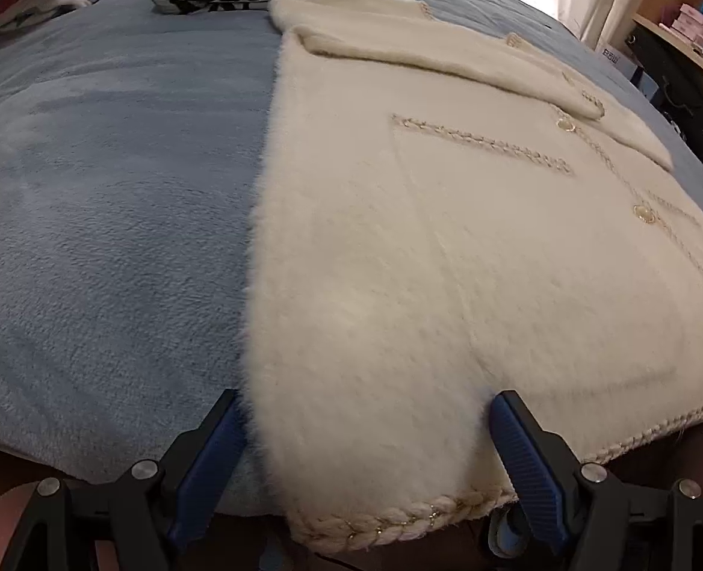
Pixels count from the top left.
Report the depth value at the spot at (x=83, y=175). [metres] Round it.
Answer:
0.15 m.
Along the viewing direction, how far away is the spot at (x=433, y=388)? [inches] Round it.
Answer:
4 in from the camera.
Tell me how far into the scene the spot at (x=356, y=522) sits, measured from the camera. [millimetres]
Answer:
86 mm from the camera.
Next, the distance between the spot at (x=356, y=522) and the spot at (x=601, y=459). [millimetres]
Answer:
96 mm
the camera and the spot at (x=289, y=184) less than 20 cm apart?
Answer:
Yes.
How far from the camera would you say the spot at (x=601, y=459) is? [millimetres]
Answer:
Close to 105 mm.
